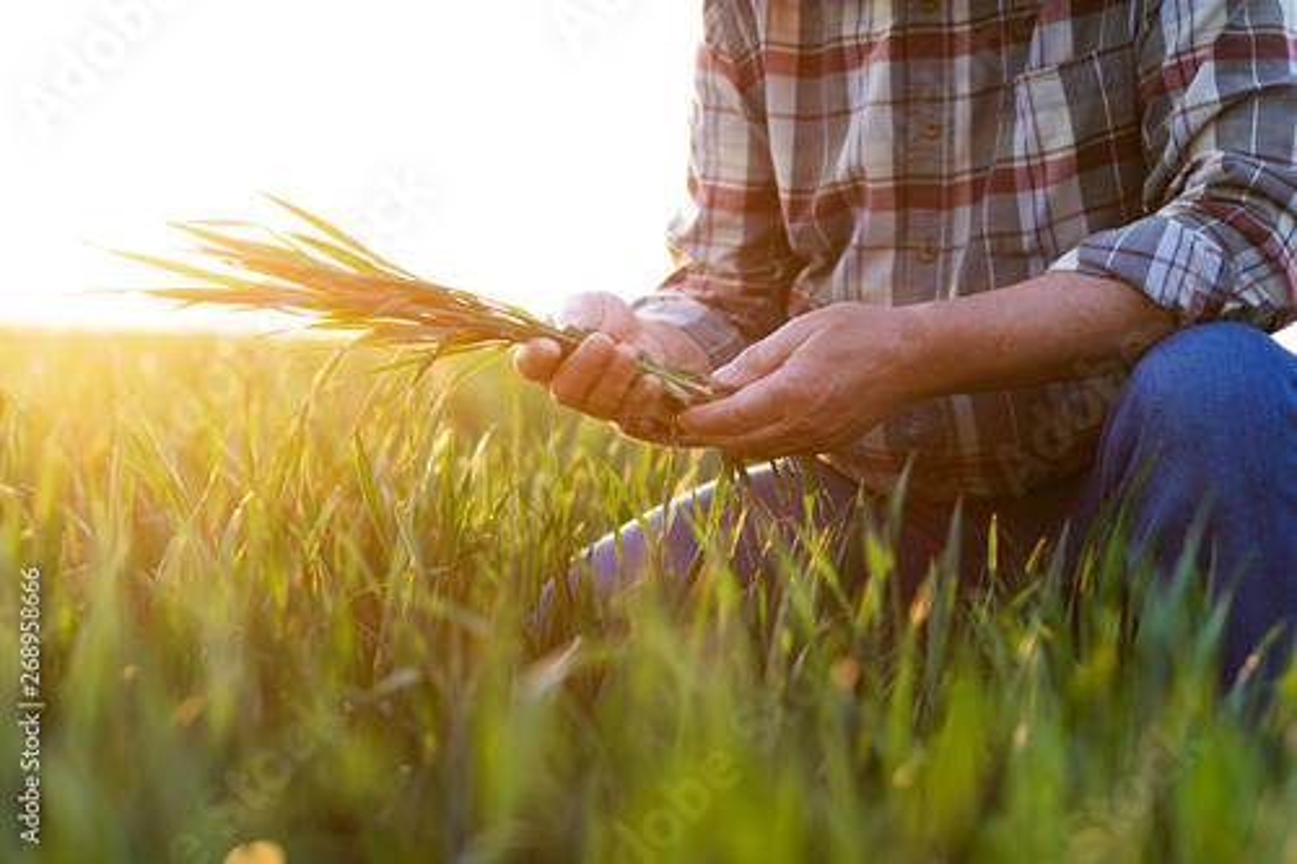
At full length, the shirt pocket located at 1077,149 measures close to 15 centimeters.
